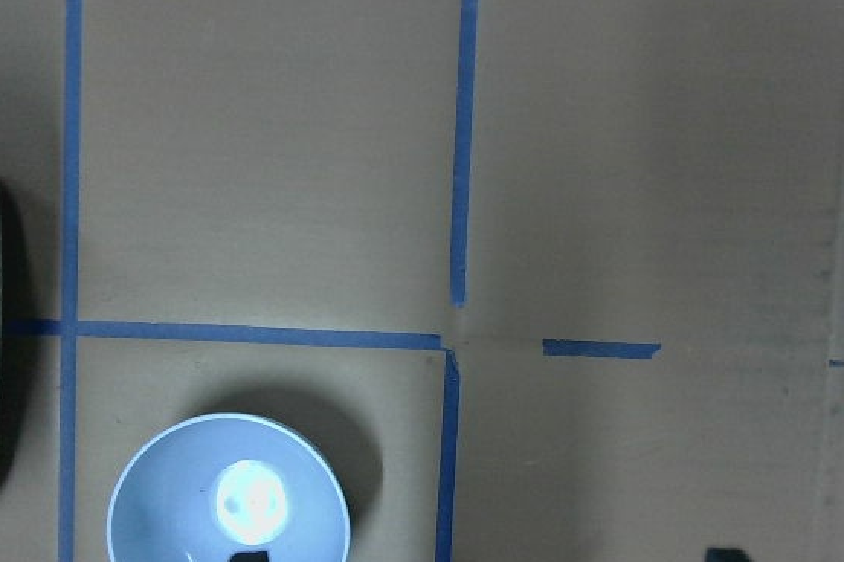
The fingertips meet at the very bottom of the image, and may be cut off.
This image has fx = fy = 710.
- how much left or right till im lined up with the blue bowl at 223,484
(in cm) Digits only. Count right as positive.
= -14.7
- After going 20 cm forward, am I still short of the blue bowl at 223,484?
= Yes
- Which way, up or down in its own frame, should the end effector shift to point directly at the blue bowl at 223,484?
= down
